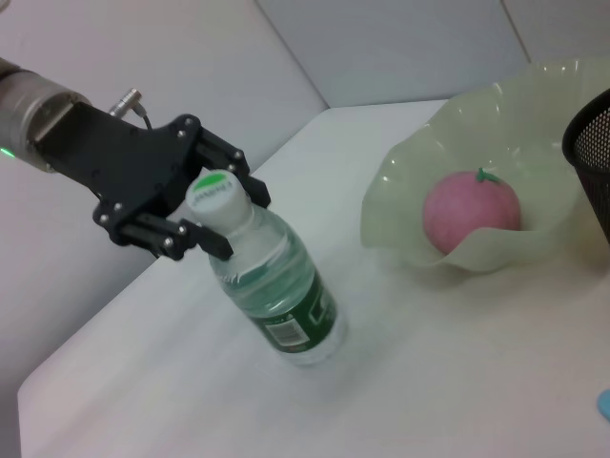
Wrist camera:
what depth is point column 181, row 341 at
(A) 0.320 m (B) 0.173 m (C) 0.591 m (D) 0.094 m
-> C
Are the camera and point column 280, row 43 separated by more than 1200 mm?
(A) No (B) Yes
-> A
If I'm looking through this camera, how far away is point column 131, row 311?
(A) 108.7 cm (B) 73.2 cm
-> B
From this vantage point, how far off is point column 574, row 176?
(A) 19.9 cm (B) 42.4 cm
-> B
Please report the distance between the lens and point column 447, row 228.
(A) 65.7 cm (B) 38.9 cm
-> B
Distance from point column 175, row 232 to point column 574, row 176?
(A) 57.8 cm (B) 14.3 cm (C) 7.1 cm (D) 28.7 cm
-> D
